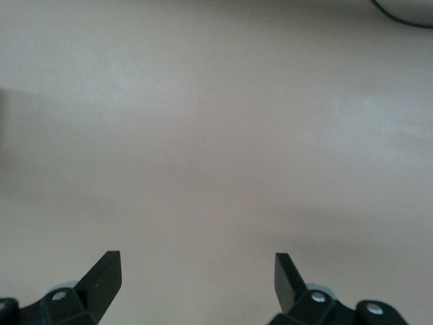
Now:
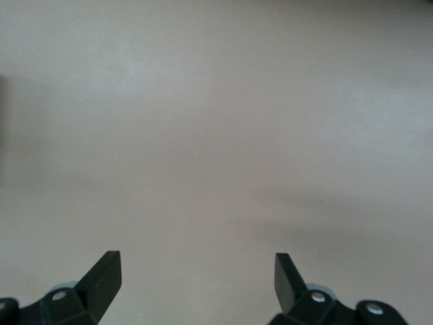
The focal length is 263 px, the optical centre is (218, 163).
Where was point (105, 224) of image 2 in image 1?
[98, 231]
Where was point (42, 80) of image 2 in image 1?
[38, 94]
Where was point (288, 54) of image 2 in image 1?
[268, 66]
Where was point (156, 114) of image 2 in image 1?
[147, 124]
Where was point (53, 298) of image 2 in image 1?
on the gripper
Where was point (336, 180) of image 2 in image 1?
[317, 182]
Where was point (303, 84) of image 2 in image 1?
[282, 94]
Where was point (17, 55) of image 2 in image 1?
[15, 71]
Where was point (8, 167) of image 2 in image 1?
[4, 178]
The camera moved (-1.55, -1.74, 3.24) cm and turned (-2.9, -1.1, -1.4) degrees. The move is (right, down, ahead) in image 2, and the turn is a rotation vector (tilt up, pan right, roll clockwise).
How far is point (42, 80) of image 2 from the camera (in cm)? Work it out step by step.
In image 1: (38, 94)
Lens distortion: small
Without the rotation = (38, 94) rotated by (2.9, 1.1, 1.4) degrees = (45, 76)
Parallax in y = 76 - 80 = -4 px, too small to triangulate
Depth by eye ≈ 54.2 cm
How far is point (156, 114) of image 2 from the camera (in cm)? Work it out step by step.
In image 1: (147, 124)
Lens distortion: small
Without the rotation = (147, 124) rotated by (2.9, 1.1, 1.4) degrees = (153, 109)
Parallax in y = 109 - 114 = -5 px, too small to triangulate
Depth by eye ≈ 54.2 cm
